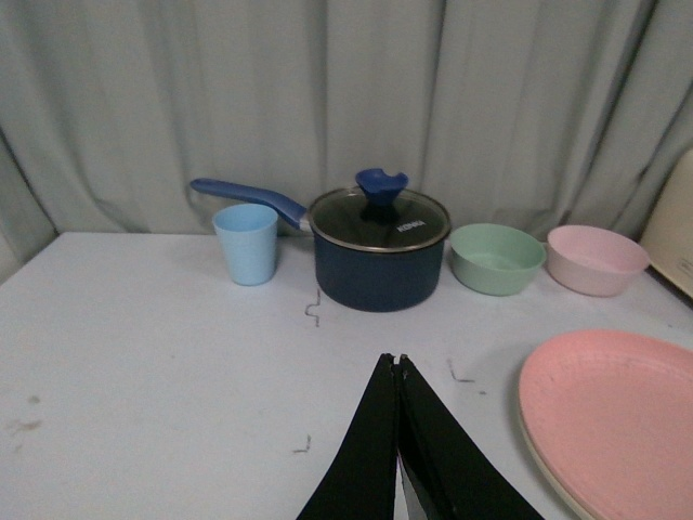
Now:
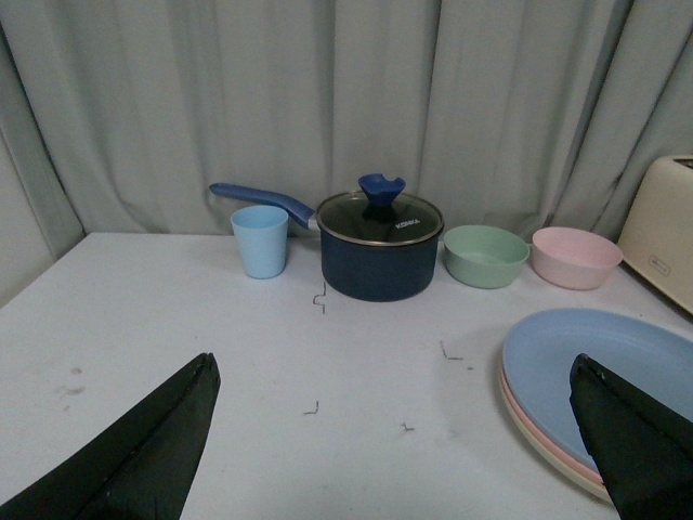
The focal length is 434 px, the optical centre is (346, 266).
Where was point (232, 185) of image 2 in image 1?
[215, 181]
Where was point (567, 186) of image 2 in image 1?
[587, 181]
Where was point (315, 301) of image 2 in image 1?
[308, 312]
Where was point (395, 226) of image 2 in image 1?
[397, 229]
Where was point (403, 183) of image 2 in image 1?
[405, 179]
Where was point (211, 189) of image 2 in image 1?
[193, 185]
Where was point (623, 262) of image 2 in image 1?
[649, 267]
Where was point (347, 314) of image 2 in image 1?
[343, 328]
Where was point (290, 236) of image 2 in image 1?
[281, 236]
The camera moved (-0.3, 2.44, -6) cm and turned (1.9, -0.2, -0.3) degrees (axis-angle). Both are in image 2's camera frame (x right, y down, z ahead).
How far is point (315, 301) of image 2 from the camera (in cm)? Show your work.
Same point in image 1: (308, 312)
Lens distortion: small
With the camera's turn undone = (308, 312) rotated by (-1.9, 0.2, 0.3) degrees = (309, 326)
Parallax in y = 326 - 301 = 25 px
Pixels from centre = 326 - 266 = 60 px
Depth = (focal length · move down - pixels from centre · move ahead) / parallax = (434 · 2.44 - 60 · (-6)) / 25 = (1058.96 - (-360)) / 25 = 1418.96 / 25 = 56.8 cm
